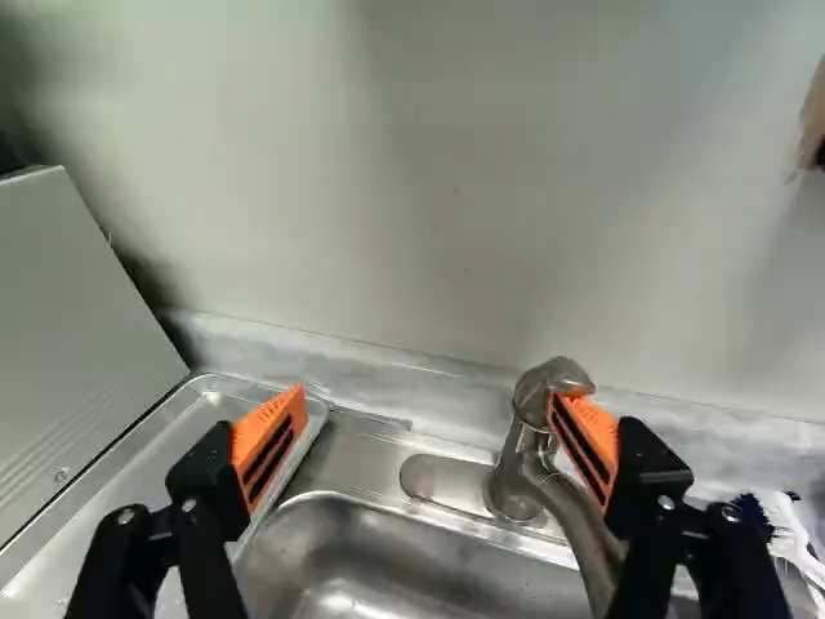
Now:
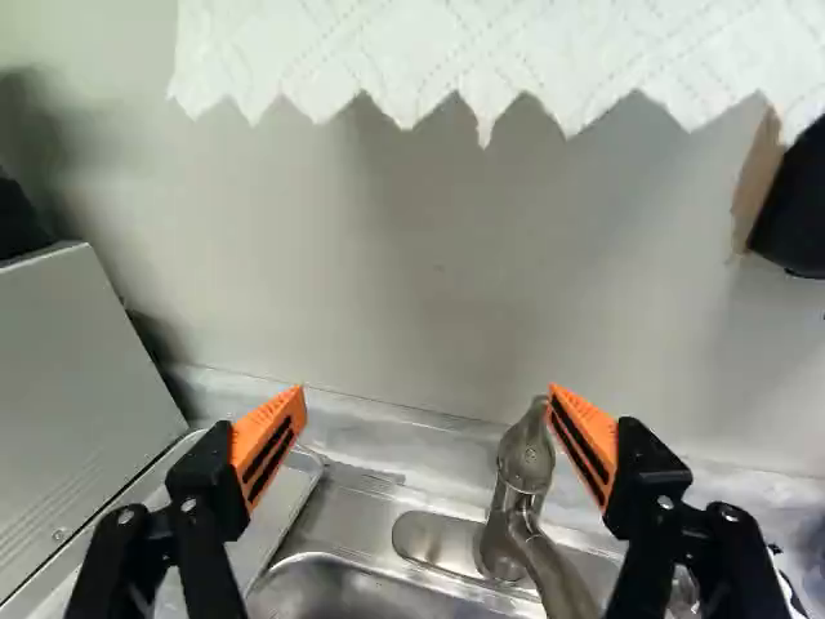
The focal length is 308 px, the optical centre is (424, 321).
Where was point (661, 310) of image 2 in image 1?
[707, 238]
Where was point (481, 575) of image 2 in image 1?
[490, 514]
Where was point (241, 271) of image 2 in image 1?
[233, 201]
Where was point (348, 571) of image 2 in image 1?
[357, 509]
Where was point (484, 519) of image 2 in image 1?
[493, 462]
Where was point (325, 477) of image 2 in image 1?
[331, 421]
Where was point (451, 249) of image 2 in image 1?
[469, 167]
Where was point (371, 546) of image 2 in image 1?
[379, 485]
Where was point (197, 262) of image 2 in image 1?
[185, 192]
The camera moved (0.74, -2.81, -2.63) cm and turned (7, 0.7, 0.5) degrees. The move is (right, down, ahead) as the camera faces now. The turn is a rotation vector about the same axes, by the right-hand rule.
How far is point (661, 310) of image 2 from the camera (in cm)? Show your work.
Same point in image 1: (707, 238)
Lens distortion: small
Corrected for the turn = (707, 238) rotated by (-7, -0.7, -0.5) degrees = (693, 276)
Parallax in y = 276 - 310 = -34 px
Pixels from centre = 276 - 321 = -45 px
Depth = (focal length * move down - pixels from centre * move ahead) / parallax = (308 * (-2.81) - (-45) * (-2.63)) / (-34) = (-865.48 - 118.35) / (-34) = -983.83 / (-34) = 28.9 cm
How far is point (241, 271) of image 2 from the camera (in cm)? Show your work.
Same point in image 1: (233, 201)
Lens distortion: small
Corrected for the turn = (233, 201) rotated by (-7, -0.7, -0.5) degrees = (234, 243)
Parallax in y = 243 - 271 = -28 px
Pixels from centre = 243 - 321 = -78 px
Depth = (focal length * move down - pixels from centre * move ahead) / parallax = (308 * (-2.81) - (-78) * (-2.63)) / (-28) = (-865.48 - 205.14) / (-28) = -1070.62 / (-28) = 38.2 cm
